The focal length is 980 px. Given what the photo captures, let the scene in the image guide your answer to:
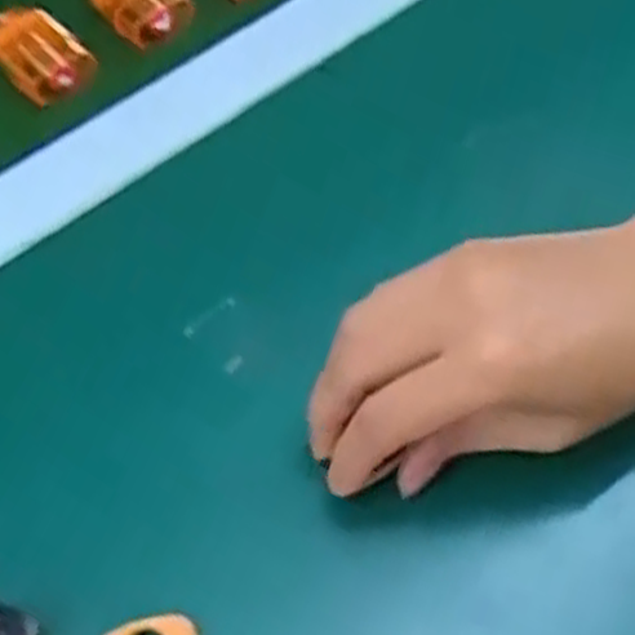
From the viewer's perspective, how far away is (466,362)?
294 millimetres

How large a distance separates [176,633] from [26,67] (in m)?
0.281

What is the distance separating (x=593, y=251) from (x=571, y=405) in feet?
0.161

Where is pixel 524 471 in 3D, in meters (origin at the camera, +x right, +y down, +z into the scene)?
(0.074, 0.055, 0.357)

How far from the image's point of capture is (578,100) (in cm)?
59.8

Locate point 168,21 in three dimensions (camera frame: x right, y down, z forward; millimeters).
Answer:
(-72, -144, 472)

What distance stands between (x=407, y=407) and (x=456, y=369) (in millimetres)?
20

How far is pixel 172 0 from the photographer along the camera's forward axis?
1.572 feet

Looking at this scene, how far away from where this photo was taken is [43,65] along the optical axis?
18.31 inches

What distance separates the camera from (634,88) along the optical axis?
59.1 cm

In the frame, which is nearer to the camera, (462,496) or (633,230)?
(633,230)

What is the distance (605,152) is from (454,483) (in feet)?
1.104

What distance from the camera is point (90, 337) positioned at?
0.535m

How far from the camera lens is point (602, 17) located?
0.557 m

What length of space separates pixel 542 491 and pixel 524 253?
0.099 meters

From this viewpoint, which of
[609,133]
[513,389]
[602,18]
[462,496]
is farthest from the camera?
[609,133]

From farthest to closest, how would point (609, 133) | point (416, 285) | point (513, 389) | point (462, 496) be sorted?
point (609, 133) > point (462, 496) > point (416, 285) > point (513, 389)

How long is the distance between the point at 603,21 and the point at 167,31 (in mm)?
252

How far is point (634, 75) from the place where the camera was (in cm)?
58.6

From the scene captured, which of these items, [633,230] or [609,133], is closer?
[633,230]

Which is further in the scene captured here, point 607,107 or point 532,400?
point 607,107

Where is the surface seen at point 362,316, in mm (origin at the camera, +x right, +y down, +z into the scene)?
(15, 0, 330)

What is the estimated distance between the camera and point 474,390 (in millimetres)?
294
